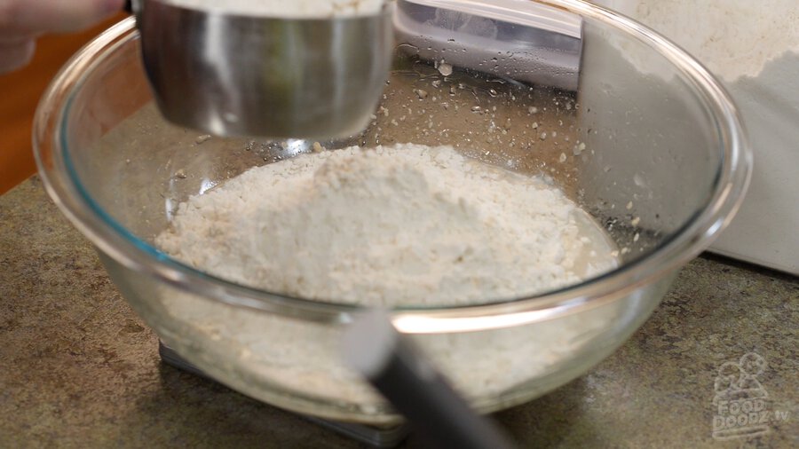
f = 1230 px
how long is the pile of white flour at (384, 265) actually, not in the image
Measure in centimetres. Number only. Answer: 17.0
What depth would a depth sensor at the camera report for the pile of white flour at (384, 265)? Measure in centimetres. Number only. Answer: 44.9
